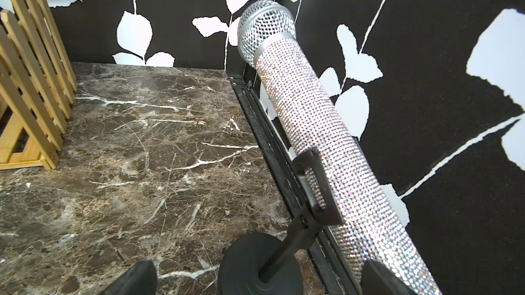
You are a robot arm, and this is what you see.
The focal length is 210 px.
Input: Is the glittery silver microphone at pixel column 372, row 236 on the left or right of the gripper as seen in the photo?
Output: Right.
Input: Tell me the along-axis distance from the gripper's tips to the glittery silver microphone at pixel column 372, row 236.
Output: 2.3 cm.
